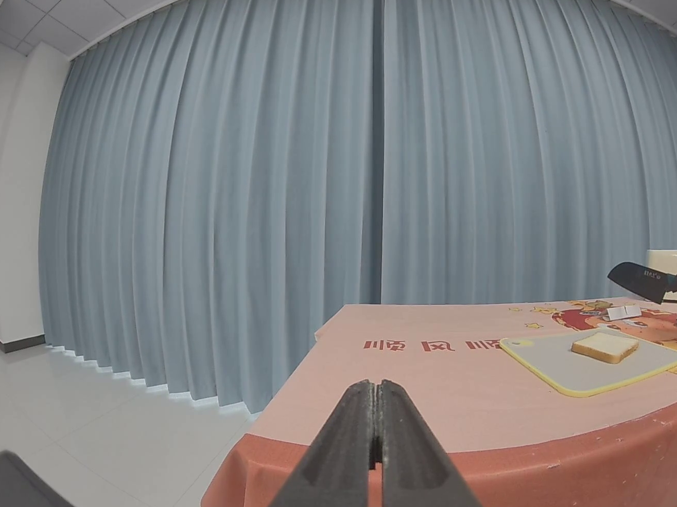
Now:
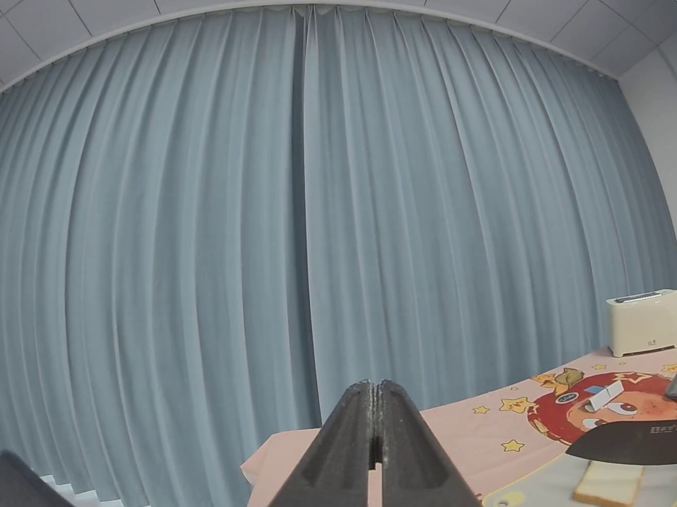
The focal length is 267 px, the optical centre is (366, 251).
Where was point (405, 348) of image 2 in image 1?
[460, 273]
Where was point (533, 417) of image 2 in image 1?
[556, 317]
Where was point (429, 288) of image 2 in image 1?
[488, 222]
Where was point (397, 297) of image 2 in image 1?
[458, 227]
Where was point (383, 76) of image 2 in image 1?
[458, 26]
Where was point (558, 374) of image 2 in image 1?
[590, 302]
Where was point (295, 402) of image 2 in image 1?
hidden
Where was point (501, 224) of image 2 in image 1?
[564, 174]
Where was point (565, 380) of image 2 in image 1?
[594, 305]
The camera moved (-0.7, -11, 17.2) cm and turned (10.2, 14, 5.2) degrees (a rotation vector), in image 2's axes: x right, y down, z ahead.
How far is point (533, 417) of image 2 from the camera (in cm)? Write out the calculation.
Same point in image 1: (556, 317)
Lens distortion: too large to triangulate
Depth by eye ~ 42.0 cm
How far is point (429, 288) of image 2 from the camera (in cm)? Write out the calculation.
Same point in image 1: (488, 222)
Lens distortion: too large to triangulate
Depth by eye ~ 112.1 cm
